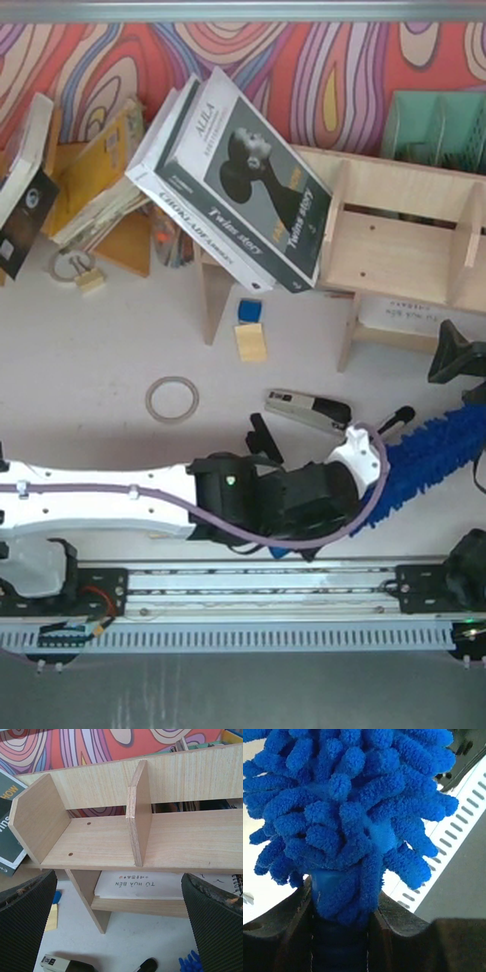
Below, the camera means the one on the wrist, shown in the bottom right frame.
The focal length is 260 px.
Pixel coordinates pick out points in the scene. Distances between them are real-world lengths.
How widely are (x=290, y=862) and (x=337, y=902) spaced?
1.08 inches

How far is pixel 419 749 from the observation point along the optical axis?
9.3cm

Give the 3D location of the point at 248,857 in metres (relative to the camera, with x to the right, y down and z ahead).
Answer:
(-0.125, 0.008, 0.265)

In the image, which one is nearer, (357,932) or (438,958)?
(438,958)

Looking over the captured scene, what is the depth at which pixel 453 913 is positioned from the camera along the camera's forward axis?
0.329m

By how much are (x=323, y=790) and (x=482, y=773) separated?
26.3 cm

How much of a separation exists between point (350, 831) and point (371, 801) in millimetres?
13

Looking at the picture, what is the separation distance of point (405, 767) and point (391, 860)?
3.6cm

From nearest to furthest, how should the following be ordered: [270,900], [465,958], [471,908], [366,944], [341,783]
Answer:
[465,958] → [341,783] → [366,944] → [270,900] → [471,908]

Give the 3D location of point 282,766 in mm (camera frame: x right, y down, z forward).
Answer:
(-32, -33, 97)

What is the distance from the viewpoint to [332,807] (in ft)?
0.297

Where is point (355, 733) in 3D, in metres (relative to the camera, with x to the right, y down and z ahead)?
(-0.003, -0.040, 0.085)

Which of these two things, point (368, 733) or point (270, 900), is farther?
point (270, 900)

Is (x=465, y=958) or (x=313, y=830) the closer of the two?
(x=465, y=958)

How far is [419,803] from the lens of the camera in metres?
0.098

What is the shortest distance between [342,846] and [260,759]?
0.159 feet

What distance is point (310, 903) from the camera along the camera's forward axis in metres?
0.099

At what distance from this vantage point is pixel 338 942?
4.01 inches

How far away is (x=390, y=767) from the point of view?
0.289 ft

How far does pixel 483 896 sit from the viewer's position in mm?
333

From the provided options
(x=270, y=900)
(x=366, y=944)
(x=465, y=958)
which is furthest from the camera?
(x=270, y=900)

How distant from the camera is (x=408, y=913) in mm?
91

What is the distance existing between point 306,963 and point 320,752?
0.250 ft
